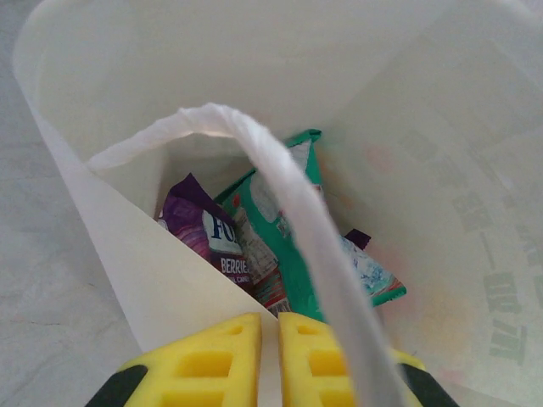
[request] If this photo were rotated 90 degrees counterclockwise, would the purple packet @ (204, 229) be below or above the teal-and-white packet @ (288, 246)?
[reply] Below
[request] Consider two statements: the purple packet @ (204, 229) is to the right of the teal-and-white packet @ (288, 246), and the purple packet @ (204, 229) is to the left of the teal-and-white packet @ (288, 246). Which statement holds, the second claim or the first claim?
[reply] The second claim
